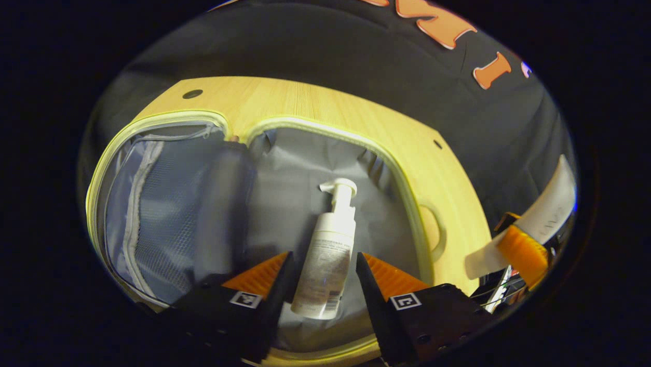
1. Range to the spot at pixel (x=197, y=152)? A rough figure will do. Tell me briefly.
Roughly 17 centimetres from the viewpoint.
2. Range to the open suitcase seen at (x=405, y=193)? A rough figure will do. Tell me briefly.
Roughly 22 centimetres from the viewpoint.
3. Range to the white pump bottle seen at (x=327, y=250)? A rough figure will do. Tell me briefly.
Roughly 15 centimetres from the viewpoint.
4. Range to the table seen at (x=327, y=107)? A rough figure will do. Tell me briefly.
Roughly 42 centimetres from the viewpoint.
5. Range to the spot at pixel (x=283, y=122)? A rough figure will do. Tell me briefly.
Roughly 22 centimetres from the viewpoint.
6. Range to the spot at pixel (x=298, y=269)? A rough figure will do. Tell me briefly.
Roughly 17 centimetres from the viewpoint.
